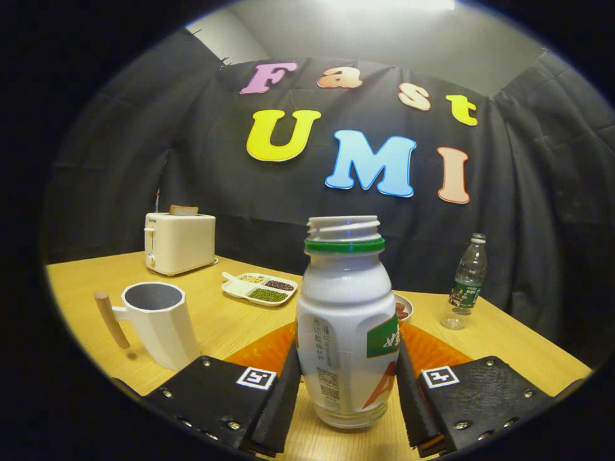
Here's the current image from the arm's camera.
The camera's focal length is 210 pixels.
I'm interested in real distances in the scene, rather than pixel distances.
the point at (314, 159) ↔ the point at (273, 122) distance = 30.2 centimetres
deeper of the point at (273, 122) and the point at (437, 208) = The point at (273, 122)
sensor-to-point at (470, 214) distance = 67.1 centimetres
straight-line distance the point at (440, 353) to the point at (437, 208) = 78.3 centimetres
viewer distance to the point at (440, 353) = 7.4 centimetres
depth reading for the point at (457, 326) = 29.8 centimetres
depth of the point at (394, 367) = 8.6 centimetres
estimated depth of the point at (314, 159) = 78.5 centimetres
